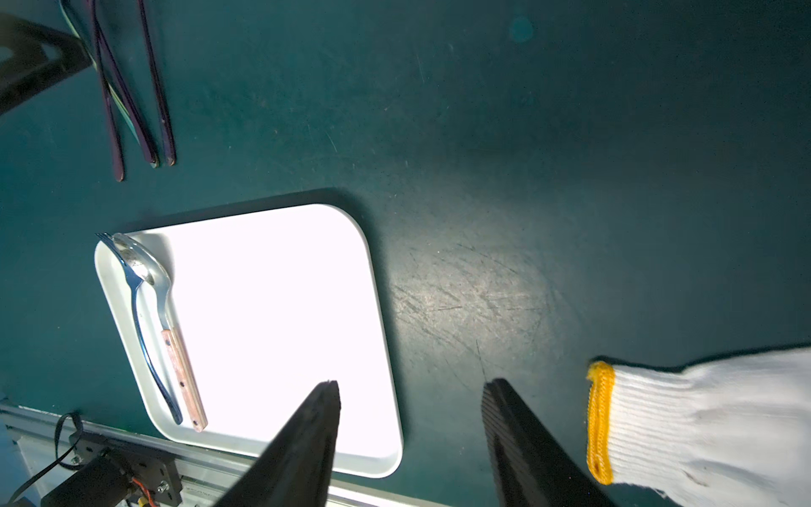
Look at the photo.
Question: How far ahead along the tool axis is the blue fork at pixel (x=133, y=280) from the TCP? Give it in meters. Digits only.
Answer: 0.182

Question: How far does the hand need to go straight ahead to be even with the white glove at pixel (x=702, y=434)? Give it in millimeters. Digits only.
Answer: 45

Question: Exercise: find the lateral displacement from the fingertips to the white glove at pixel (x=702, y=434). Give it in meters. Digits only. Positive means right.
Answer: 0.174

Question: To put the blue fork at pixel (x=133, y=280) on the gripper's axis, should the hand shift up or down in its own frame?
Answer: down

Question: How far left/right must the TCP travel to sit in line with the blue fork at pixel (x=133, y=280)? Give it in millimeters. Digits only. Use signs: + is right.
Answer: -283

